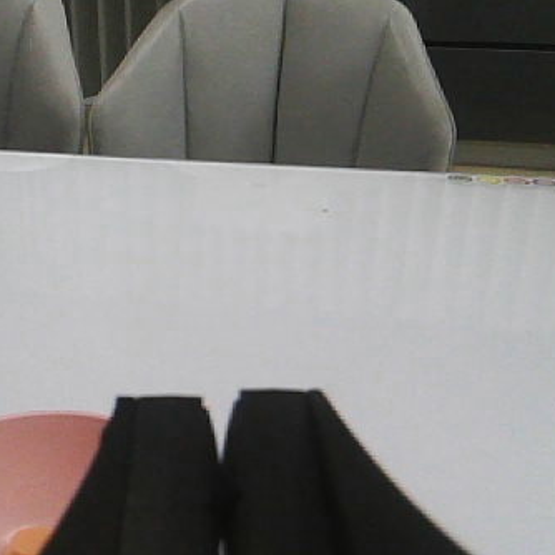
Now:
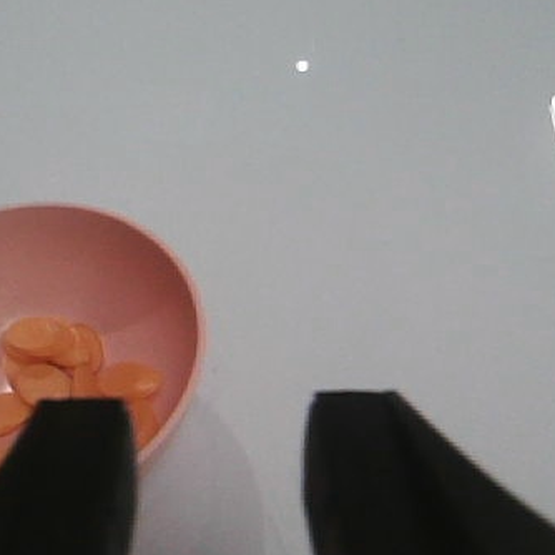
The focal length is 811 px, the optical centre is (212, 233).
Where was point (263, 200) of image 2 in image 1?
hidden
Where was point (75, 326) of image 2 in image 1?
hidden
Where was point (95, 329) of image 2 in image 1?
hidden
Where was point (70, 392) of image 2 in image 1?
out of view
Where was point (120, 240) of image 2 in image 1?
hidden
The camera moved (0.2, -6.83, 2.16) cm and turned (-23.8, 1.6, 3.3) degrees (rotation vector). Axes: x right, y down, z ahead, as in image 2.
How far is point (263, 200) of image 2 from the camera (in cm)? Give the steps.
In image 1: hidden, so can't triangulate
Depth ≈ 44.8 cm
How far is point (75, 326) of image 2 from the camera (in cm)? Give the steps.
In image 1: hidden, so can't triangulate
Depth ≈ 37.8 cm
